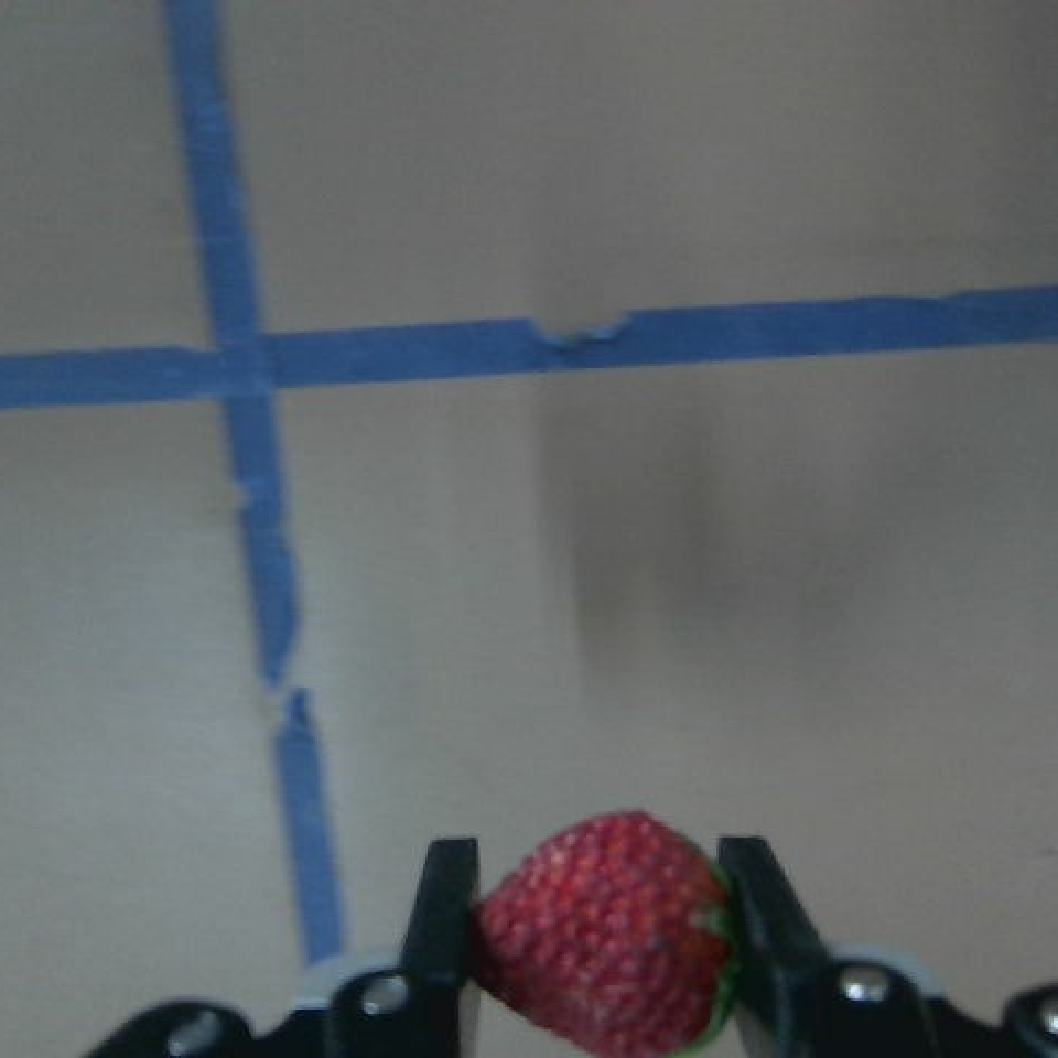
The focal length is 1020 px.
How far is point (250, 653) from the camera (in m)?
0.198
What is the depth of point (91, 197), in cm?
17.8
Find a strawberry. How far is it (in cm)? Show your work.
Position in the image: (607, 937)
Edge pixels: (477, 934), (730, 934)
Apparent size = 730 − 477 = 253 px
True size ≈ 3.2 cm
Depth = focal length × true size ÷ apparent size = 1020 × 3.2 ÷ 253 = 12.9 cm
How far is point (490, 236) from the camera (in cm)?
17.8
